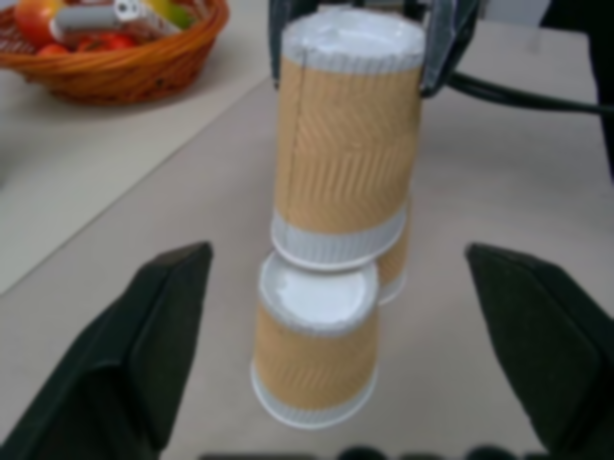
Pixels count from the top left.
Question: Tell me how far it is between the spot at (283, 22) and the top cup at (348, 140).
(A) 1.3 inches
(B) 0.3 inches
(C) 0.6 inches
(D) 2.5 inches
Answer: (D)

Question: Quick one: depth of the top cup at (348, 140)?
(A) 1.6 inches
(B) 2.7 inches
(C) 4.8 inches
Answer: (C)

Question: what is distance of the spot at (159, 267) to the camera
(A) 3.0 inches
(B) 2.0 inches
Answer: (A)

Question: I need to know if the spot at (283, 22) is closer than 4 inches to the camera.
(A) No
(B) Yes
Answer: (A)

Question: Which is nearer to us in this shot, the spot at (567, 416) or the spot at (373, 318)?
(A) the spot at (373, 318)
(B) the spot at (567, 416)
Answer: (B)

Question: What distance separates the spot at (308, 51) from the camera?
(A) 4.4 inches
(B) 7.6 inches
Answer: (A)

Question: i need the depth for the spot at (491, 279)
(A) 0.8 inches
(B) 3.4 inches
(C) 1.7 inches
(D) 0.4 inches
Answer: (B)

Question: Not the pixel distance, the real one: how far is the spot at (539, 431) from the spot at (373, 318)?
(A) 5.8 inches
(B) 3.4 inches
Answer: (B)

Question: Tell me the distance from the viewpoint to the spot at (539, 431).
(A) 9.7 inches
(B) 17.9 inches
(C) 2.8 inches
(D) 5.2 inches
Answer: (C)

